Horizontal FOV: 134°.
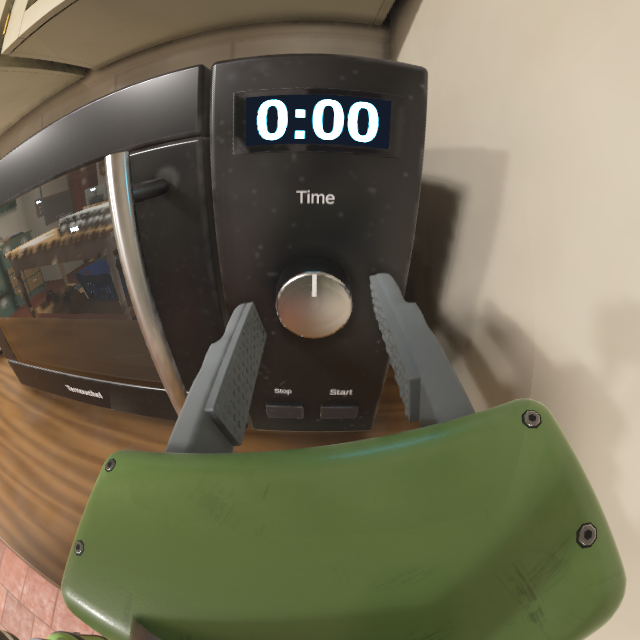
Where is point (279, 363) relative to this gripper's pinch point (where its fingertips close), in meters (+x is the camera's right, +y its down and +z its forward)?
(-0.025, 0.041, 0.041)

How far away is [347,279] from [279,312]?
0.039m

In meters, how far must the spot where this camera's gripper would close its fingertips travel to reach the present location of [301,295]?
0.013

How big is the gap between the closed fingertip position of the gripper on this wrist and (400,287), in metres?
0.052

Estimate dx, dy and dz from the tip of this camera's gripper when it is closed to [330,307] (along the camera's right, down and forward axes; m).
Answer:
(0.008, 0.005, -0.008)

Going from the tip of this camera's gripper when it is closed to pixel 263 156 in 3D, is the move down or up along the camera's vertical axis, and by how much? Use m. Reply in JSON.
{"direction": "up", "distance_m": 0.069}

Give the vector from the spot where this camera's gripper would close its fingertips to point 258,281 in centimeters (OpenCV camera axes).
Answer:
(-3.3, -1.1, 0.8)

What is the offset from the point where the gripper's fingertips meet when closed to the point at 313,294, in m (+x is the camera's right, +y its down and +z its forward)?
(0.000, -0.001, -0.013)

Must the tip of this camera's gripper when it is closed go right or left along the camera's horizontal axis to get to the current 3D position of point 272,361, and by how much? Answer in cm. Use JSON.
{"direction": "left", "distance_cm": 3.0}

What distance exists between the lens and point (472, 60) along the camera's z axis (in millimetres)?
143

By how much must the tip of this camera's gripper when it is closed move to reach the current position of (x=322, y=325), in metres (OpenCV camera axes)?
(0.004, 0.014, -0.002)

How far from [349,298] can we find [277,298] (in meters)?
0.036

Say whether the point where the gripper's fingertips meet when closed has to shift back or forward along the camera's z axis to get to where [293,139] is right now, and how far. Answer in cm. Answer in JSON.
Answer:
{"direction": "back", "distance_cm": 3.4}

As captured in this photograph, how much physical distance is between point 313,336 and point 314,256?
1.69 inches

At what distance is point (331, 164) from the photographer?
12.0cm

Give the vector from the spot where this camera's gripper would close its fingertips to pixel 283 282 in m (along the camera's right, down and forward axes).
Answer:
(-0.015, -0.008, -0.012)

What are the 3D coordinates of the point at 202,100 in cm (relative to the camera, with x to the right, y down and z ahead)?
(-5.9, -11.1, 9.8)

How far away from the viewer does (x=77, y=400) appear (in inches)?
8.81

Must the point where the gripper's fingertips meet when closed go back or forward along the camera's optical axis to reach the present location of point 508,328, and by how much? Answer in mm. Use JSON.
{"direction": "forward", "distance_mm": 22}

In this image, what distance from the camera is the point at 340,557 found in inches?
1.12
